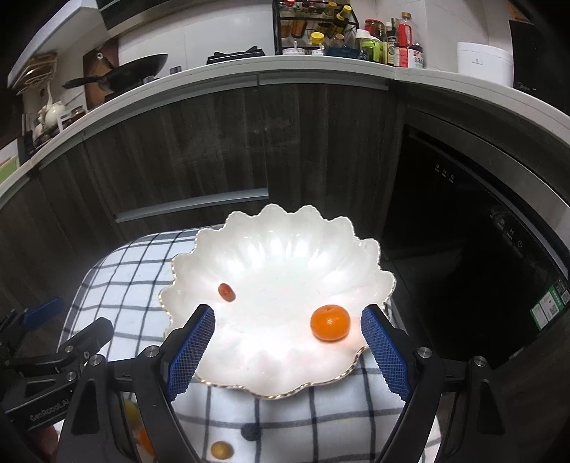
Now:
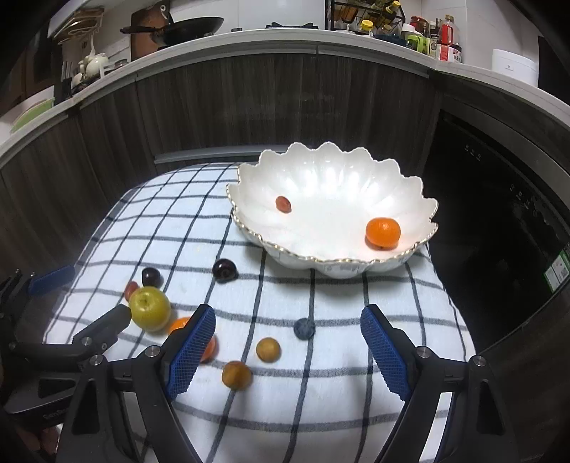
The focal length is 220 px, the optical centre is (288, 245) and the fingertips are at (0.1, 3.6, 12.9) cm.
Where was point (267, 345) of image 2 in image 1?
[218, 450]
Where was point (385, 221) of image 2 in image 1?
[331, 315]
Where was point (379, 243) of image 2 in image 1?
[326, 338]
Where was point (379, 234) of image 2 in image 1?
[325, 329]
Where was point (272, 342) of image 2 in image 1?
[223, 445]
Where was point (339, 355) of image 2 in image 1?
[285, 452]
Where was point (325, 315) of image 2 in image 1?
[270, 417]
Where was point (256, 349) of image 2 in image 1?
[211, 451]
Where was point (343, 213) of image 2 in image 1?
[290, 293]
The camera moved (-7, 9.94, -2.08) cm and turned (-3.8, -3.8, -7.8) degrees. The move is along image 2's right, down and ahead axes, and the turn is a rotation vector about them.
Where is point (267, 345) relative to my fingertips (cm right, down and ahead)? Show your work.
Match in image 1: (218, 450)
Lens distortion: too large to triangulate
Estimated depth ~ 18.1 cm
Right of the camera ~ -1.8 cm
Down from the camera ~ 8.9 cm
From the fingertips = (right, down, depth) - fingertips = (-1.8, 8.9, 18.1) - (0.1, 3.6, 12.9) = (-1.9, 5.3, 5.2) cm
Between the fingers? no
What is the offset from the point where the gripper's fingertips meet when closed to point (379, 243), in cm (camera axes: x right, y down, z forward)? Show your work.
Match in image 1: (326, 338)
Lens distortion: too large to triangulate
Estimated depth ~ 25.8 cm
Right of the camera ~ 11.5 cm
Down from the camera ~ -0.2 cm
From the fingertips = (right, down, depth) - fingertips = (11.5, -0.2, 25.8) - (0.1, 3.6, 12.9) = (11.4, -3.8, 12.9) cm
Between the fingers? no
